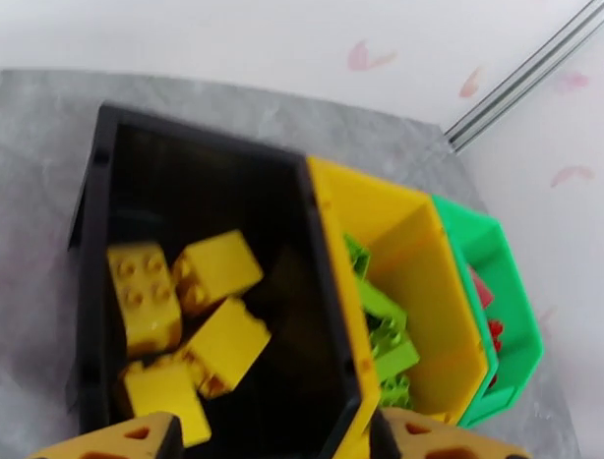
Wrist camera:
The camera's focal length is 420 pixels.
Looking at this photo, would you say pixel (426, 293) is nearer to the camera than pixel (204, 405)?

No.

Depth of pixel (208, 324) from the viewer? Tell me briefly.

19.8cm from the camera.

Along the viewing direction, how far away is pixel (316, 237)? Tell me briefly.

Depth: 20.8cm.

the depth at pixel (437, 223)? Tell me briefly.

I'd estimate 29.4cm.

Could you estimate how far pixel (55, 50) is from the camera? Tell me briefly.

24.1cm, roughly.

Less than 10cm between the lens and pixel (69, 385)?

No.

